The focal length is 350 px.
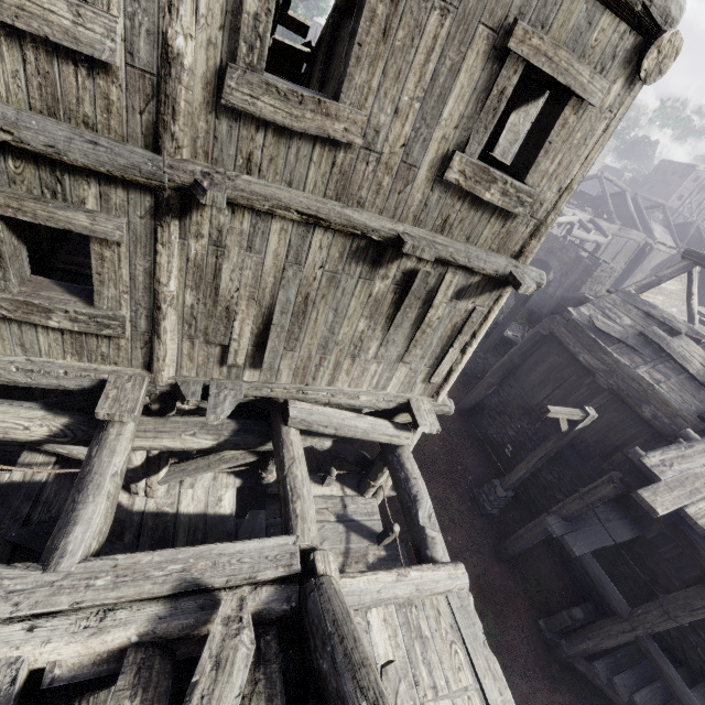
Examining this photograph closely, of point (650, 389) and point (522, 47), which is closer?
point (522, 47)

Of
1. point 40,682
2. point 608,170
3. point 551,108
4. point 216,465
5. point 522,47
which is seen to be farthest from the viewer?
point 608,170

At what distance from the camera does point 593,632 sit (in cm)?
792

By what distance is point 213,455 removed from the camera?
6.34m

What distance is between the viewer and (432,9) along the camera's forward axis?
3.09 metres

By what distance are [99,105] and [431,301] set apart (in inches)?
164

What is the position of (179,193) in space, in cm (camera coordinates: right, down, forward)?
(-174, -160, 354)

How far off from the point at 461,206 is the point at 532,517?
1134cm

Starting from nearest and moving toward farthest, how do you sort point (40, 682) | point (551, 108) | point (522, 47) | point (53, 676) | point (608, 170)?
point (53, 676) < point (40, 682) < point (522, 47) < point (551, 108) < point (608, 170)

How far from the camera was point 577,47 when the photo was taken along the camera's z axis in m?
3.51

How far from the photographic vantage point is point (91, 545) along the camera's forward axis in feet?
10.8

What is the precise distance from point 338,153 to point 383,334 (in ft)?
8.27

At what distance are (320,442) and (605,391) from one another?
869 cm

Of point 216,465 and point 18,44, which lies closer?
point 18,44

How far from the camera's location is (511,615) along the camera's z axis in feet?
30.0

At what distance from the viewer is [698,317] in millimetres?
15055

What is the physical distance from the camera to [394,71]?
3320 mm

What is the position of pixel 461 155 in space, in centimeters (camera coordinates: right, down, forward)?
(118, -214, 383)

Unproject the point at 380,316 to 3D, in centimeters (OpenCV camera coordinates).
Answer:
(41, -52, 509)

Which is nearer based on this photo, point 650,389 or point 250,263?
point 250,263

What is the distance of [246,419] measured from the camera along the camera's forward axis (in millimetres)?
5715

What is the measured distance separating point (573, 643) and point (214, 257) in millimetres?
11220

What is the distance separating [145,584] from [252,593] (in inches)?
37.3
